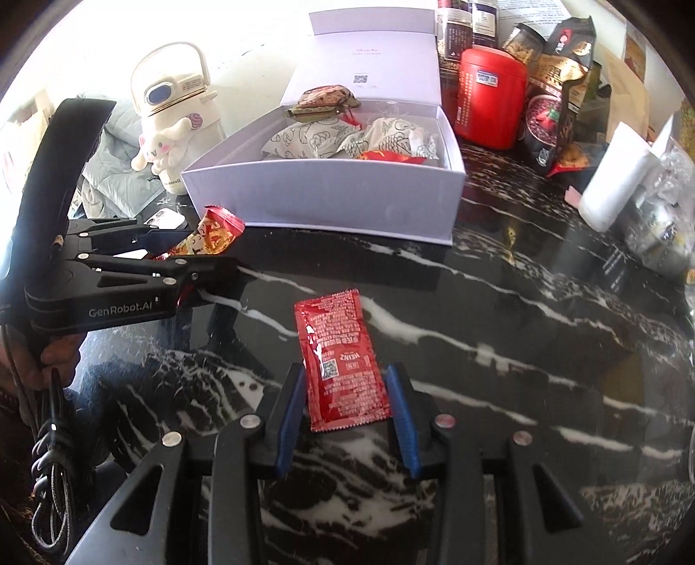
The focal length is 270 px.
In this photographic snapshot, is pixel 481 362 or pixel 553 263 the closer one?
pixel 481 362

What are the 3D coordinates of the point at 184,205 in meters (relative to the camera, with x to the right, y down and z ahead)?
(-0.190, -0.113, 0.260)

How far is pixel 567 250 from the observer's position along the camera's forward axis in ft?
0.584

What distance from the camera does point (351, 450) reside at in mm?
110

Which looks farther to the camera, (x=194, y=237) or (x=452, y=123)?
(x=452, y=123)

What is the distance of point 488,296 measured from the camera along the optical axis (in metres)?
0.156

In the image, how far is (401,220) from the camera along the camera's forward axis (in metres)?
0.180

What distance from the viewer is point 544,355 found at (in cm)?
12.7

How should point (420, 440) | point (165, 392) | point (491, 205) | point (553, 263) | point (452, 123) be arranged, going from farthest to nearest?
point (452, 123) > point (491, 205) > point (553, 263) > point (165, 392) > point (420, 440)

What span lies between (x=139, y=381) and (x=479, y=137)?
47.8 centimetres

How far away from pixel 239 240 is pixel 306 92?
208 millimetres

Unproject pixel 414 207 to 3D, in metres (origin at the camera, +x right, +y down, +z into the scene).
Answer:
(0.046, -0.063, 0.168)

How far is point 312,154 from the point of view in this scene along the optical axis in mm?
253

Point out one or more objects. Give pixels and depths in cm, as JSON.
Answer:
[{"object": "marble table", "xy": [521, 326], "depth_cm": 14.1}, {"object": "box", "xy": [330, 200], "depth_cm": 18.0}, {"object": "flat ketchup sachet", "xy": [341, 363], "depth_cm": 12.8}]

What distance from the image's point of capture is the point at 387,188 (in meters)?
0.161

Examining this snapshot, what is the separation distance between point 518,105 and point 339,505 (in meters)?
0.472

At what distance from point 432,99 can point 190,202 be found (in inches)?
13.12

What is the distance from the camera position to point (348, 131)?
26.6 cm
